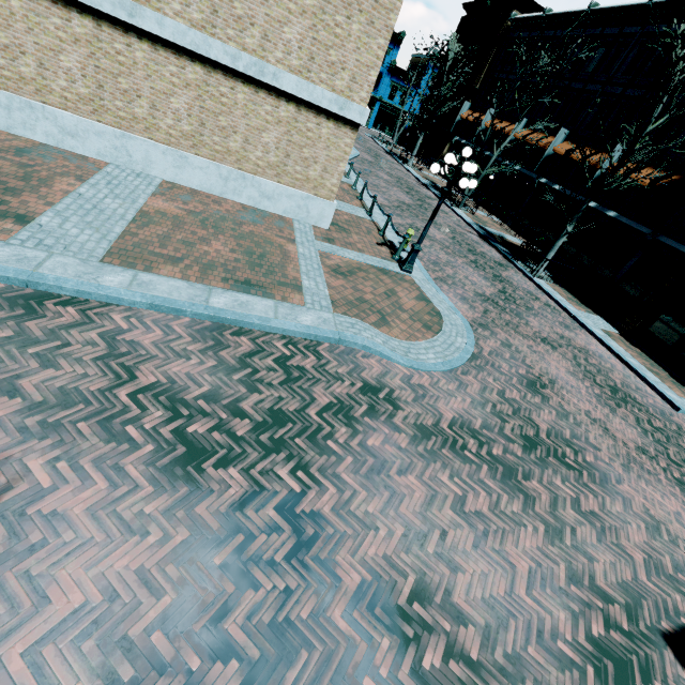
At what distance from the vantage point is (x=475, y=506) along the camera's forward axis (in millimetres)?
5031

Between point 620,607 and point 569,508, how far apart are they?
1344 mm

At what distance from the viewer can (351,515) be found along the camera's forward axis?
4242 millimetres

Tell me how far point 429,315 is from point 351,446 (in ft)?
17.8

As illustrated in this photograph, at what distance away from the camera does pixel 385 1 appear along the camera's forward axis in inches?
320

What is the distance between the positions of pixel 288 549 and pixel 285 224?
8943 mm

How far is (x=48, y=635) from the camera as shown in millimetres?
2631

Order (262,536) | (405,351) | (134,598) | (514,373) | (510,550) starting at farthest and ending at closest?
1. (514,373)
2. (405,351)
3. (510,550)
4. (262,536)
5. (134,598)

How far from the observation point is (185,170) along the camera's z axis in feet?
31.6

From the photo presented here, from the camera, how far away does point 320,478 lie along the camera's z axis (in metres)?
4.46

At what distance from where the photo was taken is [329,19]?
8172 mm

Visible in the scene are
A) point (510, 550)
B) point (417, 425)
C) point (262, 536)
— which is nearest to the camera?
point (262, 536)

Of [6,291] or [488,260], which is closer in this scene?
[6,291]

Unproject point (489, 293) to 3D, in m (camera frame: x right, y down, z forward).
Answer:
(5.49, -1.82, 12.78)

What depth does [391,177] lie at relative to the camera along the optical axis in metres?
25.1

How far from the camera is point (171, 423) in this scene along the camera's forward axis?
431 cm

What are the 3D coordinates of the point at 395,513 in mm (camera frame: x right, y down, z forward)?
(693, 2233, 4480)

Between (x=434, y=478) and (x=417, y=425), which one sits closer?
(x=434, y=478)

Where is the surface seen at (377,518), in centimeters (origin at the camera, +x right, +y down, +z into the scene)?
(44, 223, 433)

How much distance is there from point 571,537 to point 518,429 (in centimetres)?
206

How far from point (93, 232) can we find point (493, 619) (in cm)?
872

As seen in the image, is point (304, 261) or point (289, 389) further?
point (304, 261)

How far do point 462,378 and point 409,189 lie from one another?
65.0ft
